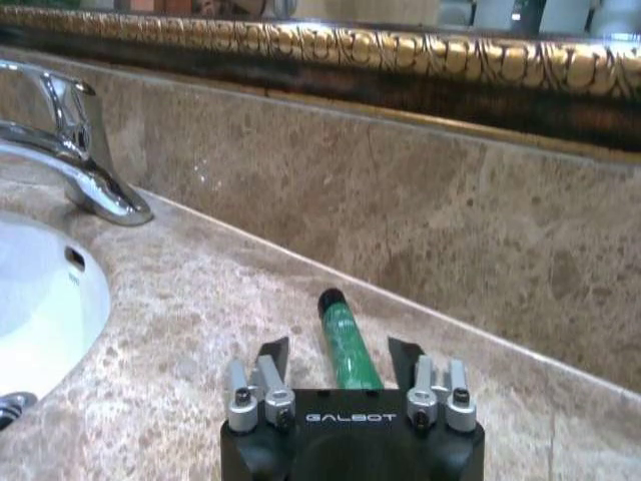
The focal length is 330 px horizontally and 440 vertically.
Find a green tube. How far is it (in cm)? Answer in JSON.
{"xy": [347, 342], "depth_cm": 22.9}
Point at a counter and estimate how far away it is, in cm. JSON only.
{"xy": [180, 302], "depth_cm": 27.8}
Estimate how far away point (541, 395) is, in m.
0.235
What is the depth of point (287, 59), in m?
0.313
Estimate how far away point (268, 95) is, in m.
0.343
